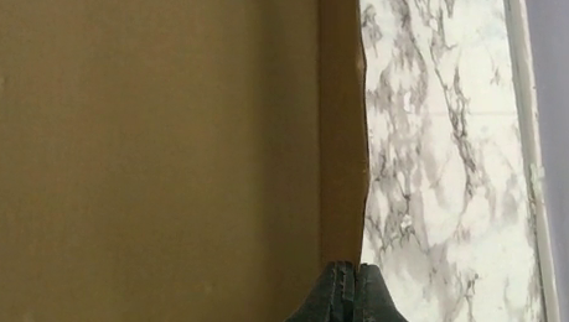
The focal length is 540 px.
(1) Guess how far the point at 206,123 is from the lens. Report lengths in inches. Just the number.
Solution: 8.6
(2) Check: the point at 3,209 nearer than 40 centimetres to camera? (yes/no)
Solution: yes
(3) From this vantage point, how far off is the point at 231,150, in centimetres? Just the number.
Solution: 21.5
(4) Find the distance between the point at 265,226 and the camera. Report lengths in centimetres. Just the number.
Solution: 20.8
